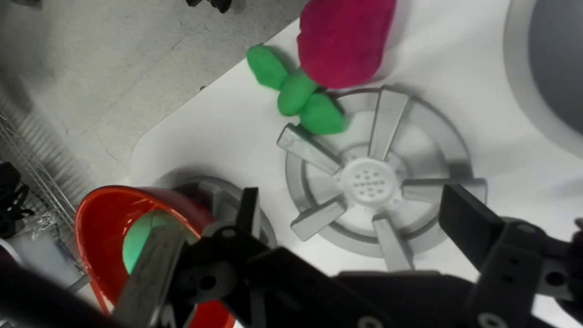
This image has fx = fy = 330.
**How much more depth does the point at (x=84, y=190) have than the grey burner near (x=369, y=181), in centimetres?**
91.7 centimeters.

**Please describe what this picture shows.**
A black gripper is positioned above a white toy-like stove with grey burners, near a red container holding something green and a pink object with green parts.

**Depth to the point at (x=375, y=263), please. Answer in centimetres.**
28.0 centimeters.

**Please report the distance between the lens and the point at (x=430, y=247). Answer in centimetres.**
24.4 centimeters.

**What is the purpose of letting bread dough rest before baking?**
To let it rise.

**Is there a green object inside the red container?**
Yes, there is.

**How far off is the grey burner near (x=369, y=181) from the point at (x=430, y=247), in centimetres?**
6.6 centimeters.

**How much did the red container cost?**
The photo cannot show its price.

